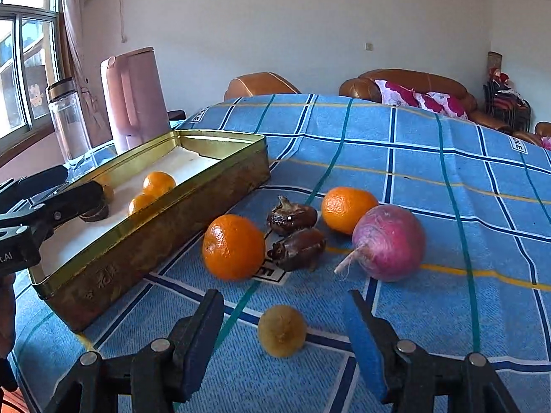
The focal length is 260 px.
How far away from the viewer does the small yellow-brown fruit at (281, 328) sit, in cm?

12.4 centimeters

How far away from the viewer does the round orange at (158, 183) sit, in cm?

25.5 centimeters

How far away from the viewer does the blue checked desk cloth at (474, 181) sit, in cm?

26.9 centimeters

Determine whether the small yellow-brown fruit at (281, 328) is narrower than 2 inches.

yep

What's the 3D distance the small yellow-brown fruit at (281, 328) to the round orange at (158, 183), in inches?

8.4 inches

